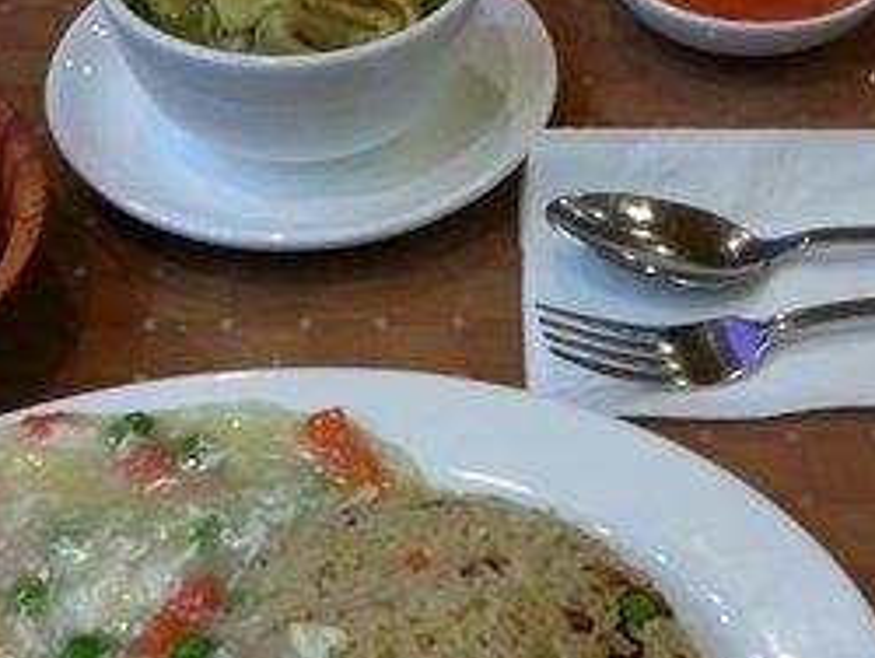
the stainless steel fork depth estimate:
64.6 cm
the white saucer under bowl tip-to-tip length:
14.1 cm
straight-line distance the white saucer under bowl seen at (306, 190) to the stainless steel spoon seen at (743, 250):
12.6 cm
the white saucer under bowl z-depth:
68.7 cm
